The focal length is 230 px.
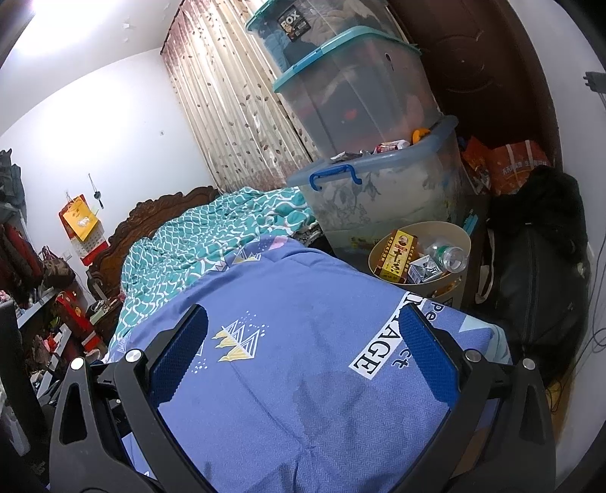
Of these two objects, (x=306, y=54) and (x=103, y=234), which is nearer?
(x=306, y=54)

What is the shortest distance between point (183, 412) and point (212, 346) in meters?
0.16

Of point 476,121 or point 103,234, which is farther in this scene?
point 103,234

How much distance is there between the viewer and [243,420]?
0.23 meters

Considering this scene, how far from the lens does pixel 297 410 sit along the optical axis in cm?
22.2

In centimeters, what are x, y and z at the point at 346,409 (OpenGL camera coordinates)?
(4.7, -17.8, -20.3)

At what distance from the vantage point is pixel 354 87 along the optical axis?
0.47 m

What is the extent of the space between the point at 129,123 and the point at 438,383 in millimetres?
3023

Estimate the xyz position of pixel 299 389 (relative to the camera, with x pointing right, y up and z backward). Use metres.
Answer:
(-0.005, -0.181, -0.250)

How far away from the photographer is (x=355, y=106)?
0.51 m

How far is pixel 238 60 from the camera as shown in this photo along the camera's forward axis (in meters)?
1.30

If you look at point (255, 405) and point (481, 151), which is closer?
point (255, 405)

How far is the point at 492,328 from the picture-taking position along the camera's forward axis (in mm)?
199

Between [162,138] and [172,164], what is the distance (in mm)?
348

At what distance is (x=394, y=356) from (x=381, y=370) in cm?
2.4

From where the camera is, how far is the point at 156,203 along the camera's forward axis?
7.031 feet

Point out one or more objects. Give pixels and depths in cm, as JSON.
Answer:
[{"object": "yellow box", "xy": [396, 256], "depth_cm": 42.5}]

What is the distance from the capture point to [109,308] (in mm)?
1496
